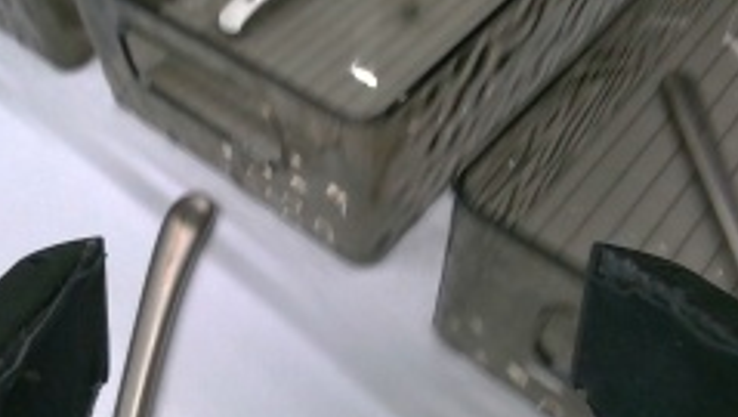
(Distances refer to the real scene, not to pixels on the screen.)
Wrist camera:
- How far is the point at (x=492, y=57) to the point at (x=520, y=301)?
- 8.9 cm
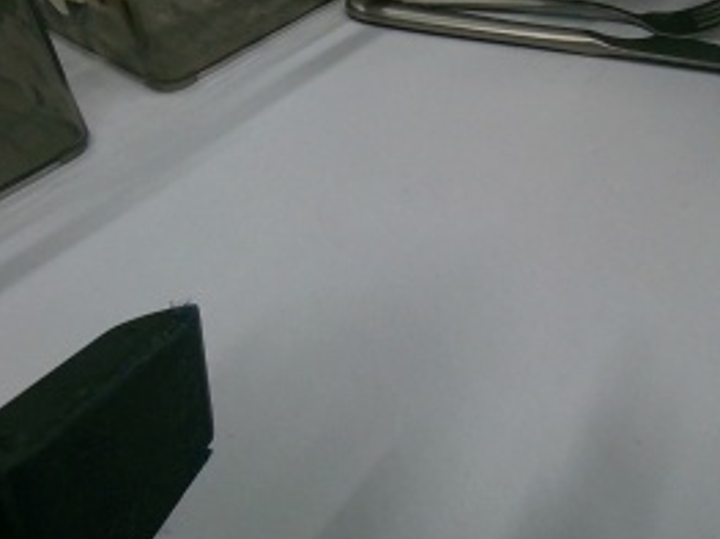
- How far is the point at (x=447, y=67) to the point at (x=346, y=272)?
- 11.5 cm
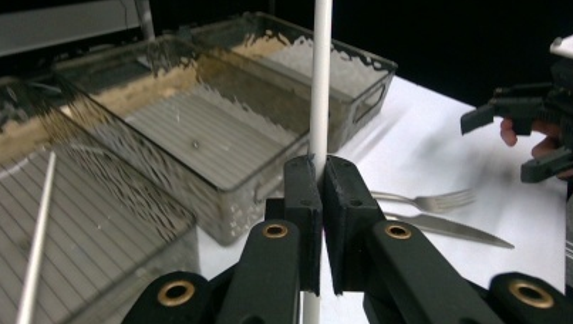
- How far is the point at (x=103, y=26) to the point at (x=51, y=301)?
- 170.2 cm
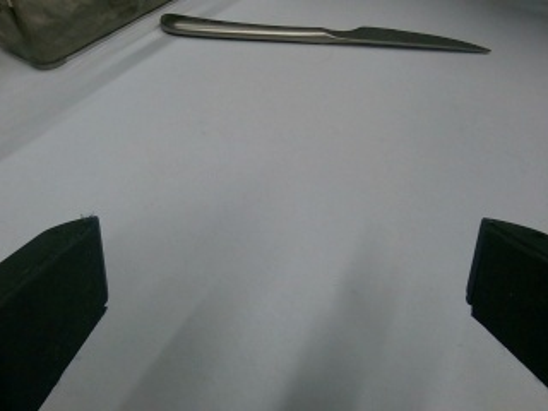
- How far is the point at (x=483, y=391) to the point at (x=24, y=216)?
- 18.1 cm
